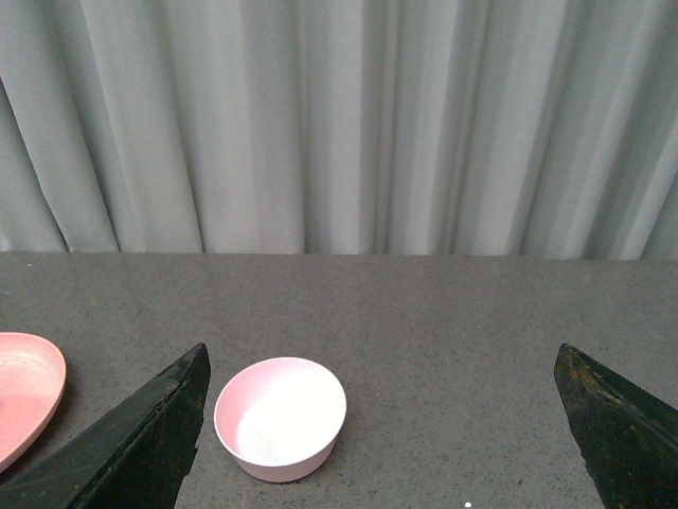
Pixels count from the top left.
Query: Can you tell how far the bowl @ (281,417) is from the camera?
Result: 17.2 in
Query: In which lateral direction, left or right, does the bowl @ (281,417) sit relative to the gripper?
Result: left
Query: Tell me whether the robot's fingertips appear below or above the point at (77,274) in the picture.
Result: below
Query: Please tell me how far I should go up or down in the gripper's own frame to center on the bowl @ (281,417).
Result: 11.5 in down
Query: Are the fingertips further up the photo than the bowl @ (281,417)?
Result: yes
